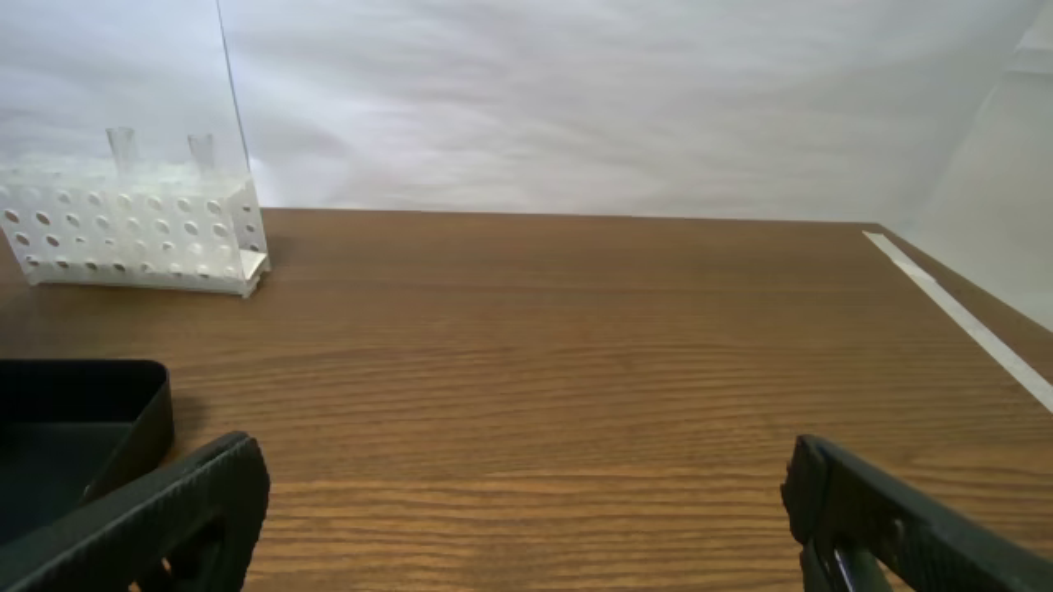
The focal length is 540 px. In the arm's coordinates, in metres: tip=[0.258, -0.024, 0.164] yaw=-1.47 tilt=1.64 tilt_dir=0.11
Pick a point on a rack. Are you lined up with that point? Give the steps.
Rack: at (134, 231)
Going straight down, the gripper lands: below the picture
Offset right in the picture ≈ -0.318 m
Offset up in the picture ≈ 0.293 m
Picture right, in the arm's axes = (cos(yaw), sin(yaw)) = (cos(-1.47), sin(-1.47)) = (0.101, -0.995)
Picture up, in the arm's axes = (-sin(yaw), cos(yaw)) = (0.995, 0.101)
Move = offset right × picture right + offset up × picture up = -0.318 × (0.101, -0.995) + 0.293 × (0.995, 0.101) = (0.259, 0.346) m
Goal = tip + move = (0.258, -0.024) + (0.259, 0.346) = (0.517, 0.322) m
Length of the move = √(0.259² + 0.346²) = 0.432 m
Lined up (within 0.02 m)? 0.432 ≥ 0.02, so no
